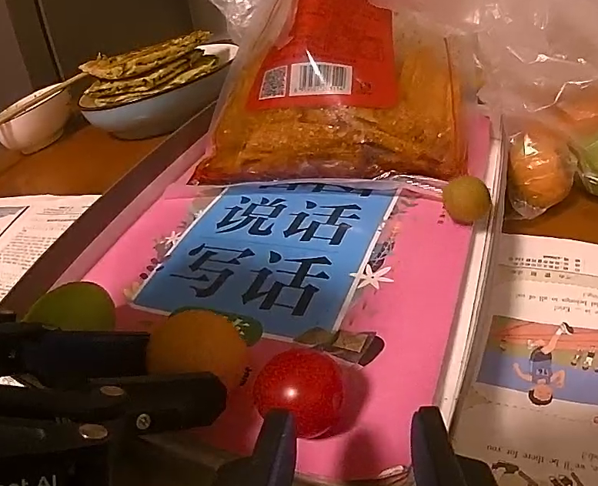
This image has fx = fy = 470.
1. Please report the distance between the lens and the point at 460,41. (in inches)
Looks like 11.2 inches.
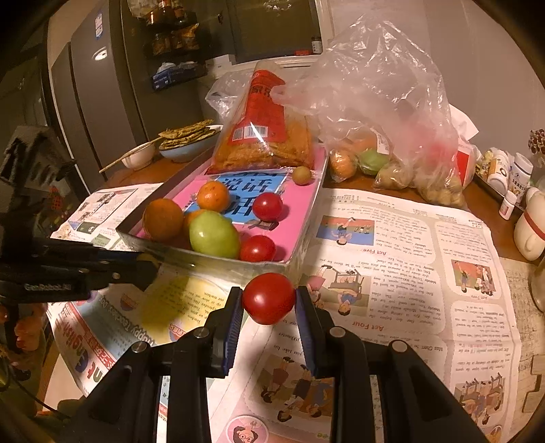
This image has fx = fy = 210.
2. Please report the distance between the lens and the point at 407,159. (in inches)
Looks like 8.7 inches.
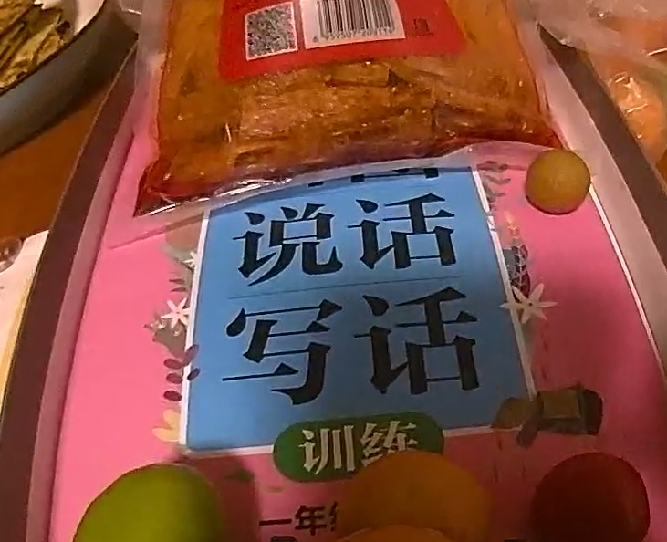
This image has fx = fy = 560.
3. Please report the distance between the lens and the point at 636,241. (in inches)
Looks like 7.8 inches.
